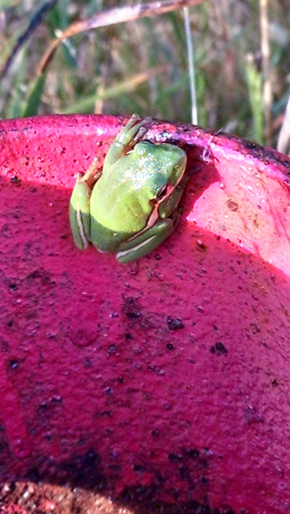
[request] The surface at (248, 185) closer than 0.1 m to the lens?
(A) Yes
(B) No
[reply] B
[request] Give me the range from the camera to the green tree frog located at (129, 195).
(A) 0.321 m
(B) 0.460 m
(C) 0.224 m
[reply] C
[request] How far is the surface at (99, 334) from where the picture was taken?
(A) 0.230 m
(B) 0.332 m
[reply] A
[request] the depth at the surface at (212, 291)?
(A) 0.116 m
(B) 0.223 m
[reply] B
